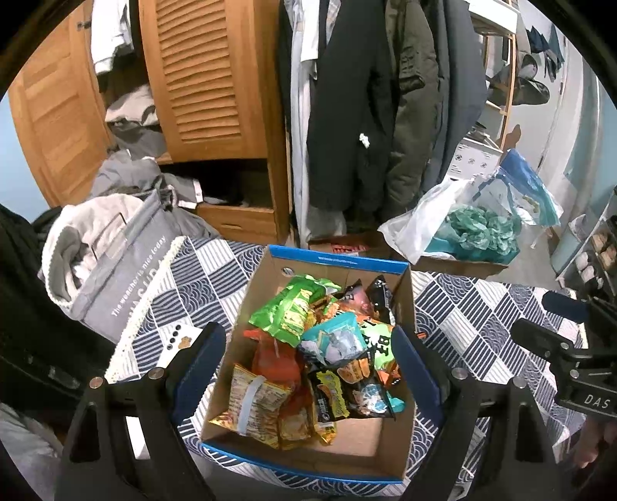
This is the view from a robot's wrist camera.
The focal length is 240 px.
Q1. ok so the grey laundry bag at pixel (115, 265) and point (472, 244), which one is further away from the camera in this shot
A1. point (472, 244)

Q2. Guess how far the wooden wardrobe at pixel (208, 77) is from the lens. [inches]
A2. approx. 18.4 in

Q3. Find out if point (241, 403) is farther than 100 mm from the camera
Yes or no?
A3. yes

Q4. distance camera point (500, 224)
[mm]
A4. approx. 458 mm

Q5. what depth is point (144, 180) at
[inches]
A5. approx. 24.2 in

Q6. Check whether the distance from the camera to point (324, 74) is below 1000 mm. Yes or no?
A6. yes

